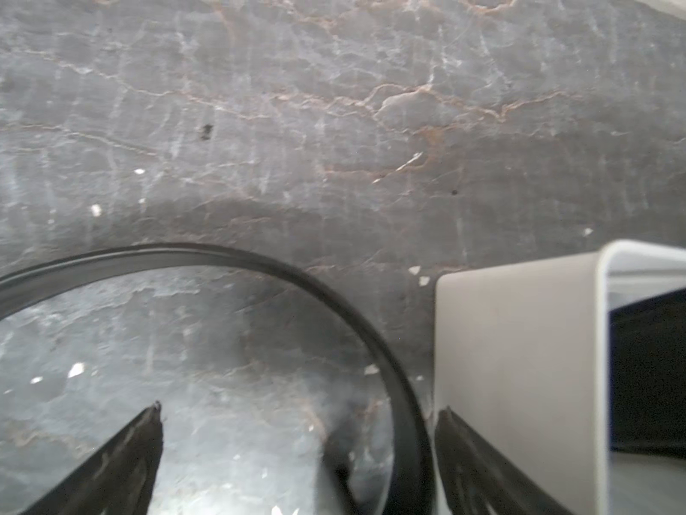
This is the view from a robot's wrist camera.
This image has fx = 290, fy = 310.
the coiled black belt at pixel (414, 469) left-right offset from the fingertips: 5 cm right
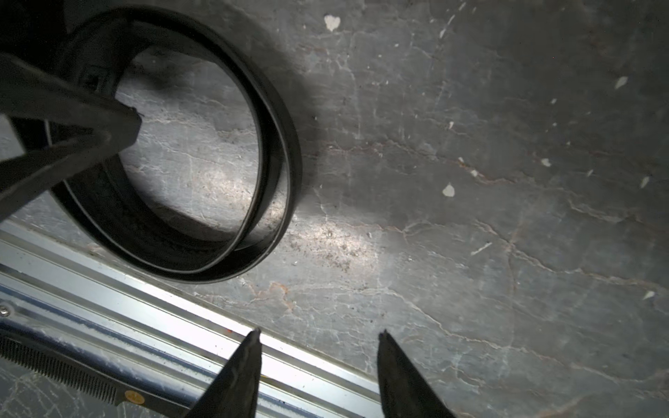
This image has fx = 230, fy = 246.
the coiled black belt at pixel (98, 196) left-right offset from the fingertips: 14 cm left
